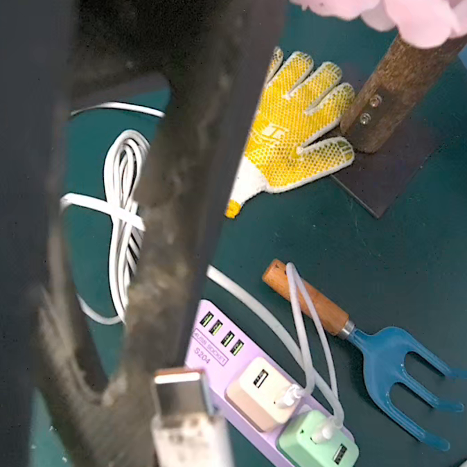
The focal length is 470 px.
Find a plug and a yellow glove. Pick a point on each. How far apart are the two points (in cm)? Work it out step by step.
Plug: pixel (264, 395), depth ≈ 35.4 cm
Yellow glove: pixel (301, 106), depth ≈ 51.2 cm
Offset across the image ≈ 26.2 cm
Depth offset = 51.2 − 35.4 = 15.8 cm
Straight-line distance = √(offset across the image² + depth offset²) = √(26.2² + 15.8²) = 30.6 cm
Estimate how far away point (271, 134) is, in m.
0.49
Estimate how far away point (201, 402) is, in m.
0.09
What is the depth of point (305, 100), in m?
0.52
